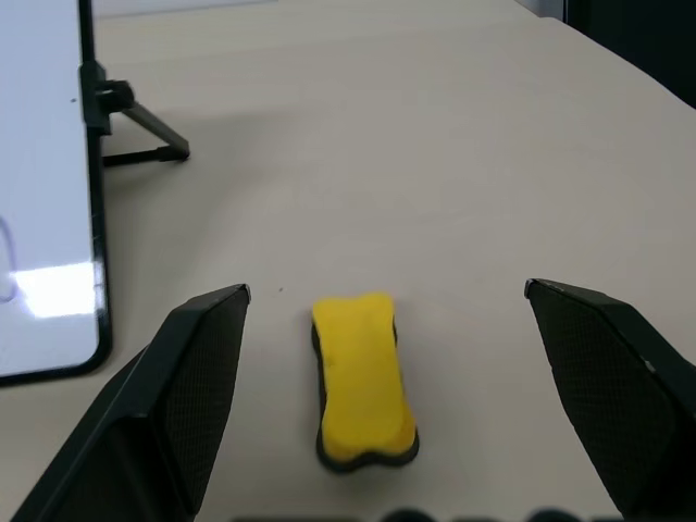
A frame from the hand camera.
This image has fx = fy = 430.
true width of the eraser = 1.3 inches
approx. length of the eraser = 2.8 inches
the eraser z-depth = 6.7 inches
